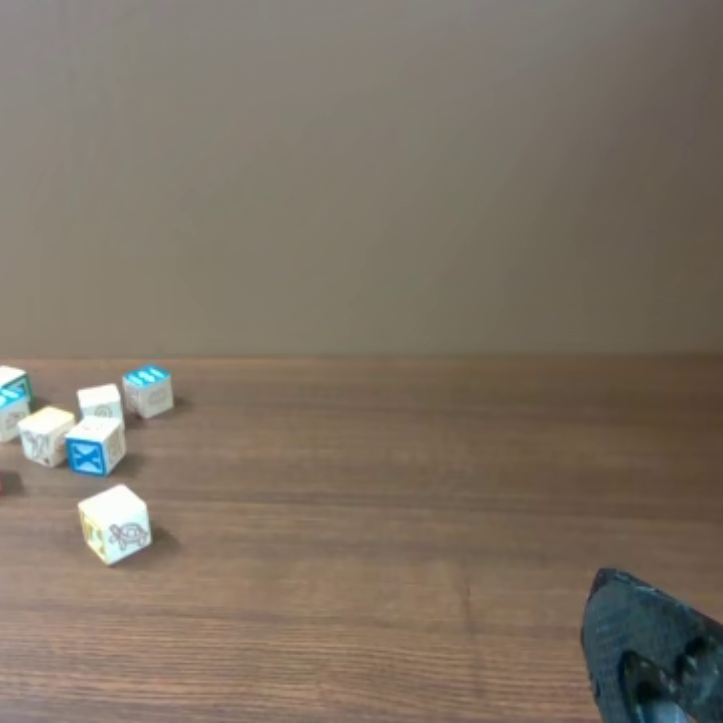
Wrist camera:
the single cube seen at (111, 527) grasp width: 41 millimeters
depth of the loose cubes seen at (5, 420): 504 millimeters
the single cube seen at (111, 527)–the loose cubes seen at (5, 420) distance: 184 millimeters
